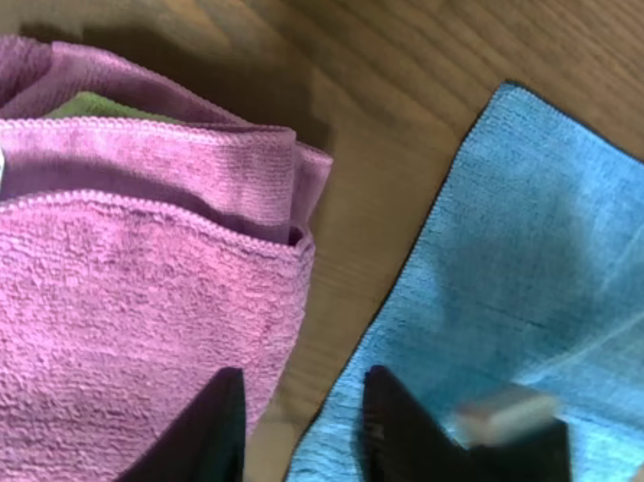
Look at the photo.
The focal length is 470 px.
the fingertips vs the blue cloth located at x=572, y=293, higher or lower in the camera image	lower
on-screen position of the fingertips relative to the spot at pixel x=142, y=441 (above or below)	above
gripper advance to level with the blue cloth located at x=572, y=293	197 millimeters
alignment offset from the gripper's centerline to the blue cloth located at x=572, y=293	192 millimeters to the right, 113 millimeters down
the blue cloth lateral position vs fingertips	192 millimeters to the right
